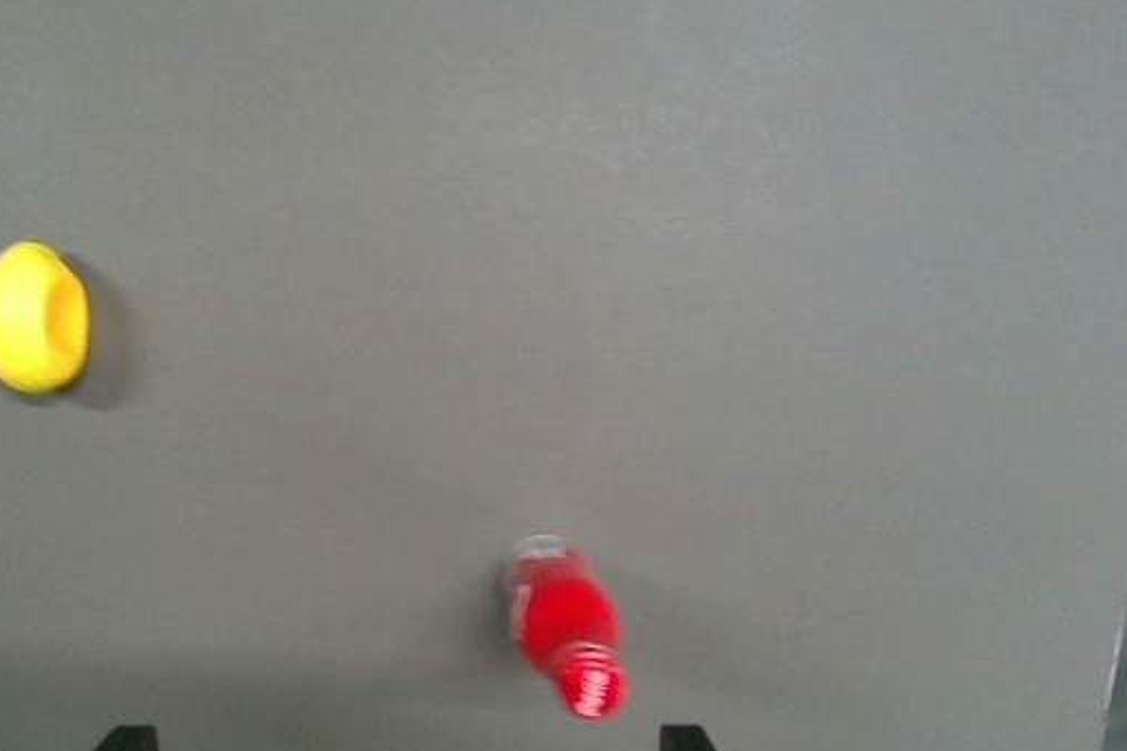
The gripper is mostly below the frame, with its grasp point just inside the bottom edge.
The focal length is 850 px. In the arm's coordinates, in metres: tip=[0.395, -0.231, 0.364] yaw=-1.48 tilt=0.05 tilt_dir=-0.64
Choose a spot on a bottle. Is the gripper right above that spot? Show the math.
Bottle: pixel (566, 628)
Where the gripper would land: (421, 481)
Gap right in the picture ≈ 0.066 m
Gap up in the picture ≈ -0.049 m
Picture right, in the arm's axes = (cos(yaw), sin(yaw)) = (cos(-1.48), sin(-1.48)) = (0.091, -0.996)
Picture up, in the arm's axes = (-sin(yaw), cos(yaw)) = (0.996, 0.091)
Move = gap right × picture right + gap up × picture up = 0.066 × (0.091, -0.996) + (-0.049) × (0.996, 0.091) = (-0.043, -0.070) m
New position = tip + move = (0.395, -0.231) + (-0.043, -0.070) = (0.352, -0.301) m
Length of the move = √((-0.043)² + (-0.070)²) = 0.082 m
Lined up (within 0.02 m)? 0.082 ≥ 0.02, so no
